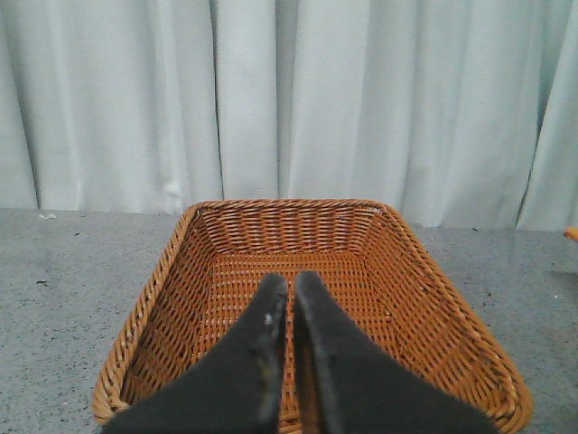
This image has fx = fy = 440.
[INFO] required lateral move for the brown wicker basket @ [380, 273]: Right.
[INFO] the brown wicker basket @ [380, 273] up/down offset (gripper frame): Down 159 mm.
